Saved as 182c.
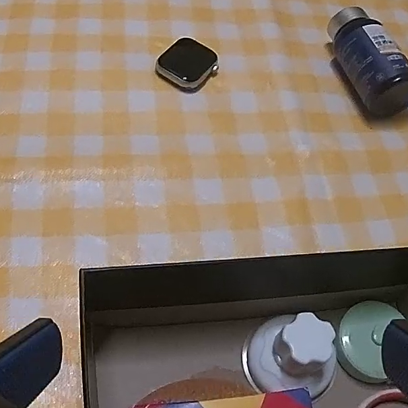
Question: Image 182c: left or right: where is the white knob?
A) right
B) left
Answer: A

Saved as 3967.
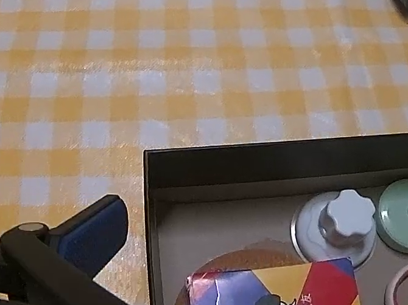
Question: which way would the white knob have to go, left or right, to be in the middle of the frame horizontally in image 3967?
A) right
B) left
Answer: B

